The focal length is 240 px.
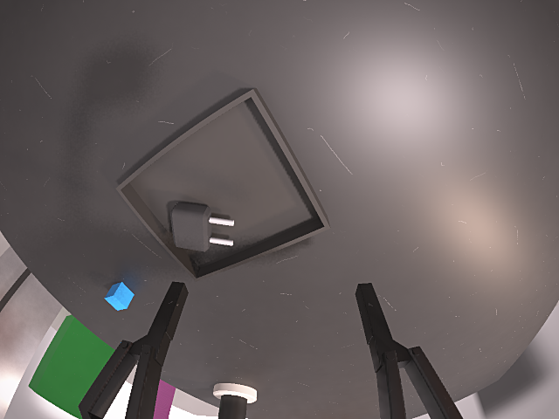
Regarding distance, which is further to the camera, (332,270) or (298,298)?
(298,298)

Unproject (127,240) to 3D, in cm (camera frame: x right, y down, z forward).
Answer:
(-14.8, 3.0, 20.7)

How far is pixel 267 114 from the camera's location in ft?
0.439

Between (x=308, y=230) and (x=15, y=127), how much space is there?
12.87 inches

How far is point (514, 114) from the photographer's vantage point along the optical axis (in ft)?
0.430

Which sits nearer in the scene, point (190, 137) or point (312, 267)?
point (190, 137)

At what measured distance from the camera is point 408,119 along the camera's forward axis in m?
0.146

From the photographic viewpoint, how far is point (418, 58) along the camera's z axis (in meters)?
0.123

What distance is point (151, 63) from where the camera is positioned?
129mm

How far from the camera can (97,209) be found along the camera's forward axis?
0.190m

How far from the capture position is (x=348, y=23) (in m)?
0.116

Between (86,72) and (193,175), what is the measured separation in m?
0.128

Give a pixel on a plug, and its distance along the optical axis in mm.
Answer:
(196,227), 171 mm

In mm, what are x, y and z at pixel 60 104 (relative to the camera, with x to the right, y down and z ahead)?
(-189, -91, 137)

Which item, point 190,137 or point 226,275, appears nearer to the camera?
point 190,137

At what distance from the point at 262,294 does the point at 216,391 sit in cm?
32.5

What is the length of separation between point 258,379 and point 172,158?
1.302 feet

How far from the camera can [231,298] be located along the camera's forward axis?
0.790 feet

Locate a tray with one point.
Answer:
[231,186]

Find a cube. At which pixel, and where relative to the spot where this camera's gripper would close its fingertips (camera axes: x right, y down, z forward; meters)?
(119, 296), offset (-0.179, 0.049, 0.083)
